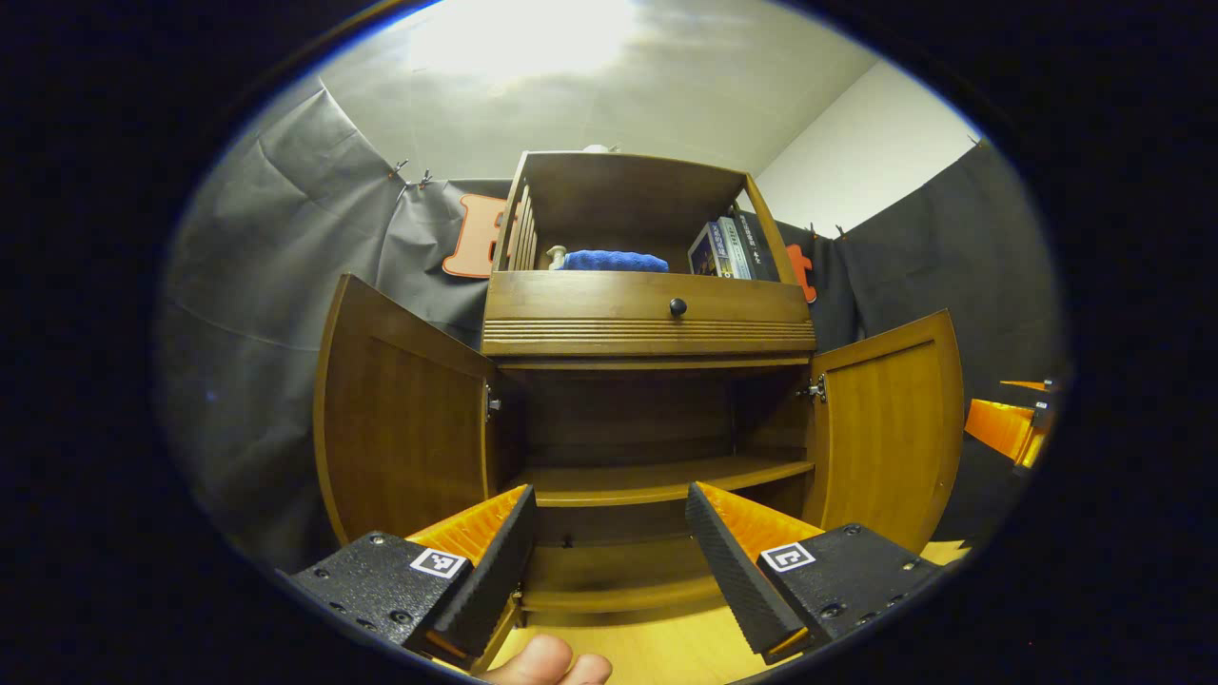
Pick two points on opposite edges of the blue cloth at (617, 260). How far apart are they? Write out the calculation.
Real size ≈ 16.9 cm
Edge pixels: (564, 259), (666, 262)
Apparent size = √((666 - 564)² + (262 - 259)²) = 102 px
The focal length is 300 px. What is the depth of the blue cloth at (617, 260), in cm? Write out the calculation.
Depth = focal length × real size / apparent size = 300 × 16.9 / 102 = 49.7 cm
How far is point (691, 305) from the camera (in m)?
0.438
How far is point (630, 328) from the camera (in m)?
0.417
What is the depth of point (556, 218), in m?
0.763
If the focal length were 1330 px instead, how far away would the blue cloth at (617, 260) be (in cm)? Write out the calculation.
Depth = focal length × real size / apparent size = 1330 × 16.9 / 102 = 220.4 cm
